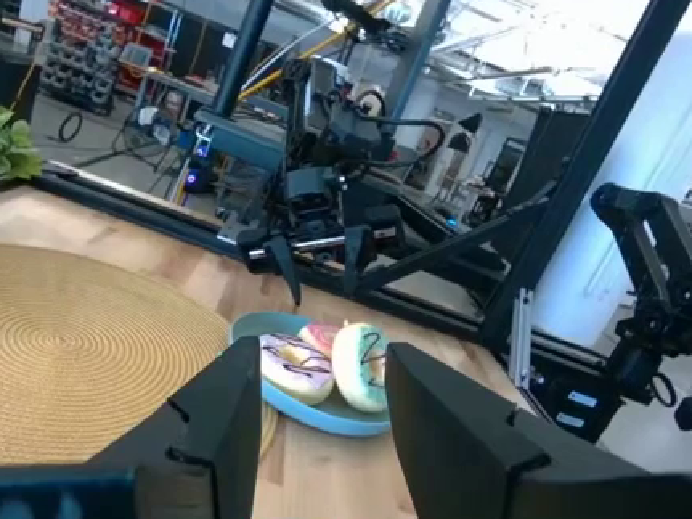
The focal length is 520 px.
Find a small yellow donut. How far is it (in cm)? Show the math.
Pixel: (360, 341)
Edges: (358, 408), (360, 323)
Size in the image = √((360 - 358)² + (408 - 323)²) = 85 px
True size ≈ 7.1 cm
Depth = focal length · true size / size in the image = 520 · 7.1 / 85 = 43.4 cm
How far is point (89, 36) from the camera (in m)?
4.06
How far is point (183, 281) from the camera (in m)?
0.58
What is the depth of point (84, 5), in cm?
400.5
